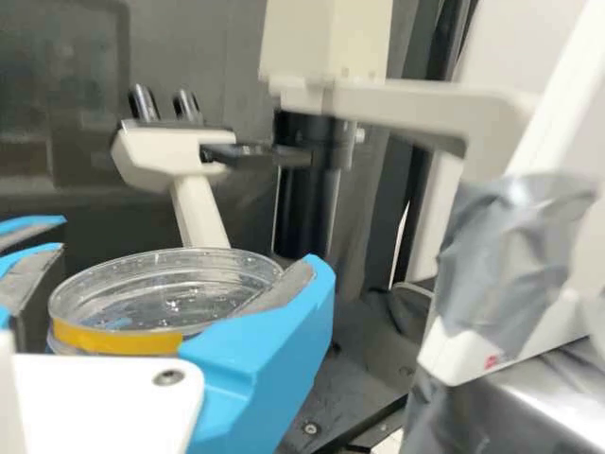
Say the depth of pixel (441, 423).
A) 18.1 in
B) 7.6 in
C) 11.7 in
B

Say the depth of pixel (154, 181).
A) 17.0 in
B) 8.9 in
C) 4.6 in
A

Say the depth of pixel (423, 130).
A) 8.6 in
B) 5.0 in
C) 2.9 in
A

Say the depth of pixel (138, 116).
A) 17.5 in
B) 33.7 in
A

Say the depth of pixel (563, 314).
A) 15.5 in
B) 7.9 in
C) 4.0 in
B

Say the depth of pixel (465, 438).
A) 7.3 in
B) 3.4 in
A

